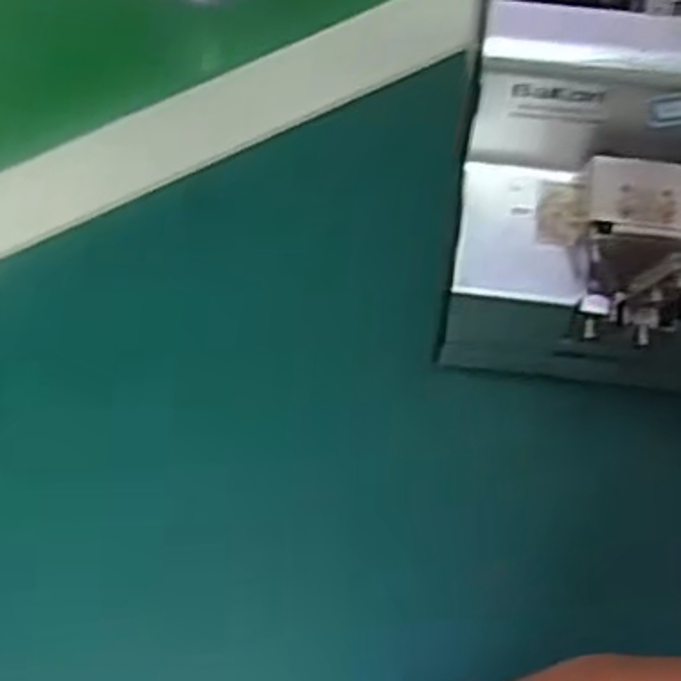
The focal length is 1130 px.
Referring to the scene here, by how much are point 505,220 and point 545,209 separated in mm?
15

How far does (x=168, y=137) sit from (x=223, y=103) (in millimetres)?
31

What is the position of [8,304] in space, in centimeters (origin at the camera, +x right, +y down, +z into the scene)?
(-14.5, -1.6, 49.1)

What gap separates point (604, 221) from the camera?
38.9 cm

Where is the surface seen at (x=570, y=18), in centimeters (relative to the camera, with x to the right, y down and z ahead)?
(7.5, -10.5, 36.9)

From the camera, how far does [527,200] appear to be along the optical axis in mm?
418

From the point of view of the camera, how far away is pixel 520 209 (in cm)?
41.7

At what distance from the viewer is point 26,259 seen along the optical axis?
19.66 inches

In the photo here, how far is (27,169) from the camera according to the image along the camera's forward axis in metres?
0.52

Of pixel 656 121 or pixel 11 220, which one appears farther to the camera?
pixel 11 220

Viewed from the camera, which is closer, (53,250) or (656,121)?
(656,121)

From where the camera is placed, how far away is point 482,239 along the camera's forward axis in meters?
0.41

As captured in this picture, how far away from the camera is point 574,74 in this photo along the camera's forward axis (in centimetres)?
37.4

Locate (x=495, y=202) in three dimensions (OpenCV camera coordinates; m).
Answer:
(0.057, -0.051, 0.418)

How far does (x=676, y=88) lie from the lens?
371 millimetres

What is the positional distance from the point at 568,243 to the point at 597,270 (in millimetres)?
14

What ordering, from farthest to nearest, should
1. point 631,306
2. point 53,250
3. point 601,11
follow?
point 53,250, point 631,306, point 601,11

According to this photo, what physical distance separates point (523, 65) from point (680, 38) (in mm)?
50

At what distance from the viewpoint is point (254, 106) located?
1.712 feet

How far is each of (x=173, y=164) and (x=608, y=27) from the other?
0.22m

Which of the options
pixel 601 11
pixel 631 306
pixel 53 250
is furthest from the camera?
pixel 53 250

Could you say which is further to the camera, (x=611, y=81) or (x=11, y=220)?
(x=11, y=220)

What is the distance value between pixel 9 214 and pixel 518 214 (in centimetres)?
23.5
